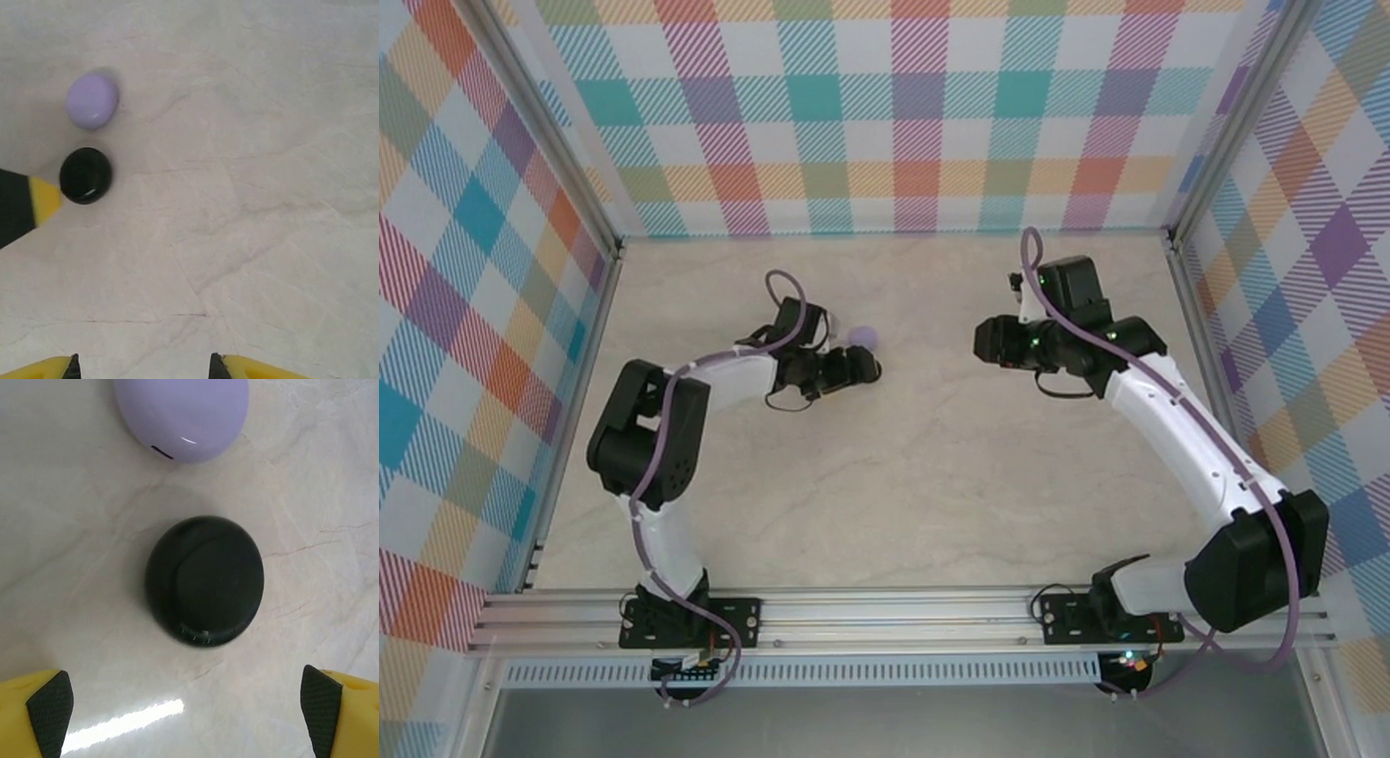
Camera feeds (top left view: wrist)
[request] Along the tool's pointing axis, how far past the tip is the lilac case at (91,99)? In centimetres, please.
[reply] 30.6 centimetres
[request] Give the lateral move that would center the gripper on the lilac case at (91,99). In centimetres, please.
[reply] left by 4.3 centimetres
